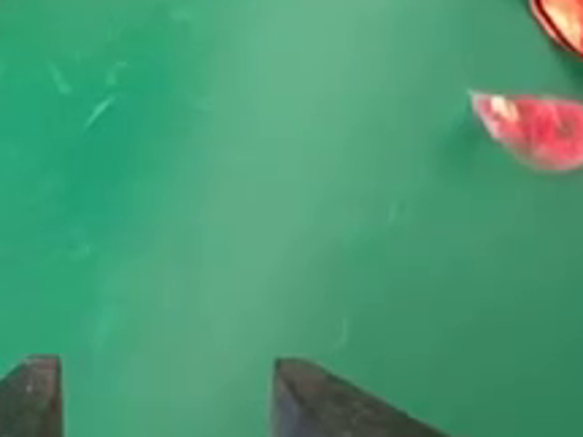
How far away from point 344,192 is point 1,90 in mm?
159

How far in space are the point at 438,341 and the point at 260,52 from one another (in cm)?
15.0

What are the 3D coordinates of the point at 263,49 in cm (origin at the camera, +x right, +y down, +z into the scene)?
(-1.5, -7.7, 41.0)

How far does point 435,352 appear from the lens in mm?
396

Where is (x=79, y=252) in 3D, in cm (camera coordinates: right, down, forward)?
(-9.1, 1.4, 36.7)

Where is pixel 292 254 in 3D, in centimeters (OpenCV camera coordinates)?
(-0.1, 1.6, 39.0)

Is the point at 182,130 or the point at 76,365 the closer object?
the point at 76,365

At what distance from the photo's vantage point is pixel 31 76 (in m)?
0.379

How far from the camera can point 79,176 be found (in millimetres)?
374

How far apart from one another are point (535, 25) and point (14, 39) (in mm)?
243

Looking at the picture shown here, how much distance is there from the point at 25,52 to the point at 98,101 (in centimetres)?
4.0

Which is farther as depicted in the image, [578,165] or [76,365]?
[578,165]

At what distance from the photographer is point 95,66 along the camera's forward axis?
0.388 meters

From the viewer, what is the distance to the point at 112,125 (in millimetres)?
383

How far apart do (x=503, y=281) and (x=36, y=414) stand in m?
0.347

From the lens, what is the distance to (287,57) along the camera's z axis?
0.412 m

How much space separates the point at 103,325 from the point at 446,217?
0.159m

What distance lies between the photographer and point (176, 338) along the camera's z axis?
0.369m

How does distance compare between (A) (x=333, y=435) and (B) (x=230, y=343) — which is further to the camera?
(B) (x=230, y=343)

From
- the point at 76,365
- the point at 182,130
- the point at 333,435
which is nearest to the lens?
the point at 333,435

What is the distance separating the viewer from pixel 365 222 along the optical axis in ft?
1.318

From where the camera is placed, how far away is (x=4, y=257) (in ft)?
1.173

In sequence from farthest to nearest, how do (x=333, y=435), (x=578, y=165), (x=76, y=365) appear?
(x=578, y=165), (x=76, y=365), (x=333, y=435)
